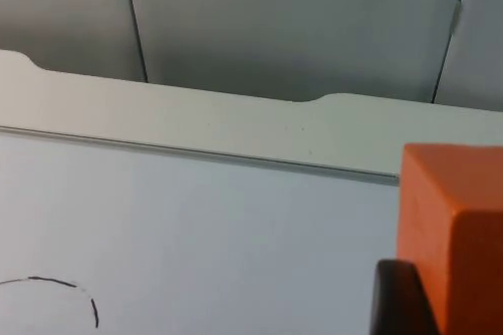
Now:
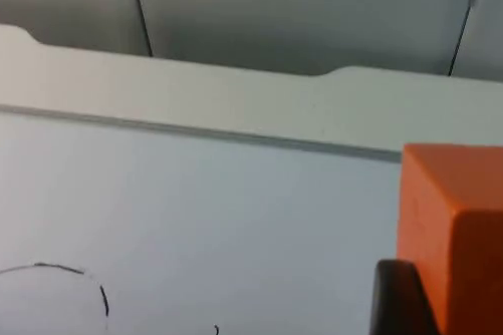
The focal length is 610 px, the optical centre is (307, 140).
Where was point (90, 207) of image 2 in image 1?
[84, 223]
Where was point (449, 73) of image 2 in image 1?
[432, 101]
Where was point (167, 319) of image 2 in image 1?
[155, 330]
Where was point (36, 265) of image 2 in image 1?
[31, 278]
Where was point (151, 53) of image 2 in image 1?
[146, 80]
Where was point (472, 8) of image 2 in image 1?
[453, 38]
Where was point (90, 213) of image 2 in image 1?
[84, 229]
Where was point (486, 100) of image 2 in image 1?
[468, 125]
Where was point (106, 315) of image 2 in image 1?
[96, 327]
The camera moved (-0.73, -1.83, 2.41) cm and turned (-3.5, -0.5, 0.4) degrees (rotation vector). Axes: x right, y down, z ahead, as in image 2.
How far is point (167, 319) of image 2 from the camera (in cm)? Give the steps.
In image 1: (155, 330)
Lens distortion: small
Corrected for the turn = (155, 330) rotated by (3.5, 0.5, -0.4) degrees = (164, 290)
Shift in y = 290 - 319 = -29 px
Pixels from centre = 290 - 140 = 150 px
Depth = (focal length * move down - pixels from centre * move ahead) / shift = (610 * (-1.83) - 150 * 2.41) / (-29) = (-1116.3 - 361.5) / (-29) = -1477.8 / (-29) = 51.0 cm
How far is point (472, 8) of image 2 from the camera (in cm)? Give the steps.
In image 1: (453, 38)
Lens distortion: small
Corrected for the turn = (453, 38) rotated by (3.5, 0.5, -0.4) degrees = (460, -2)
Shift in x = 460 - 472 = -12 px
Pixels from centre = 460 - 307 = 153 px
Depth = (focal length * move right - pixels from centre * move ahead) / shift = (610 * (-0.73) - 153 * 2.41) / (-12) = (-445.3 - 368.73) / (-12) = -814.03 / (-12) = 67.8 cm
